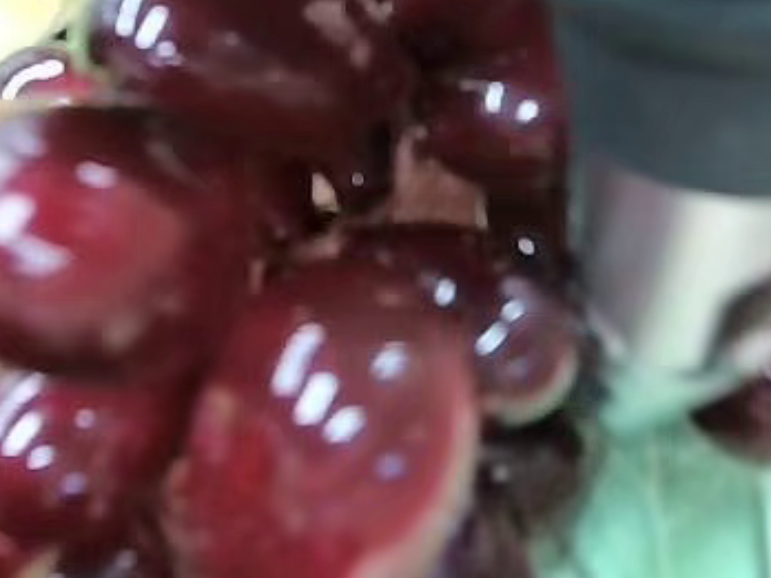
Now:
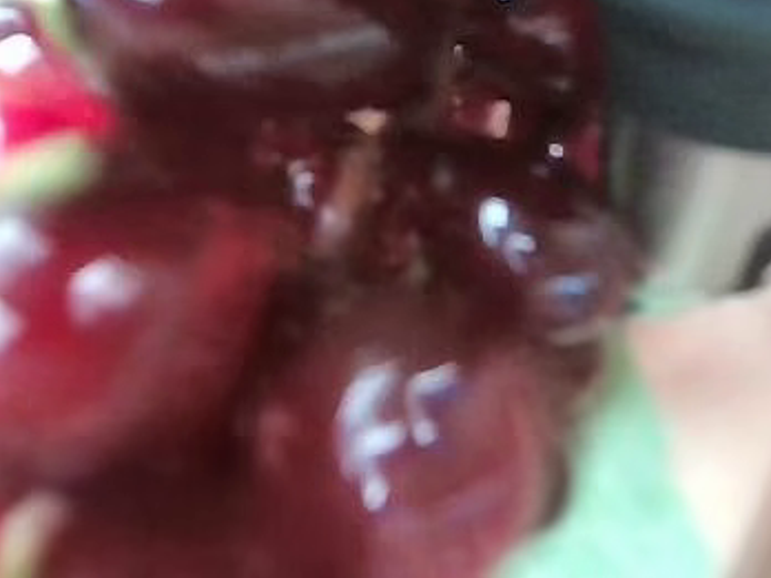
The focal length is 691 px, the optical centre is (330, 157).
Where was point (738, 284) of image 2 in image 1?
on the gripper
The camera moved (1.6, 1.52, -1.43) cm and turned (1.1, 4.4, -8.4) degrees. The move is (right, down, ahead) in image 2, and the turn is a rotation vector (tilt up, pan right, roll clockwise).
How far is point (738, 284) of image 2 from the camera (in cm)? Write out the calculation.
Same point in image 1: it moves with the camera, so can't triangulate
Estimated depth ≈ 7.9 cm
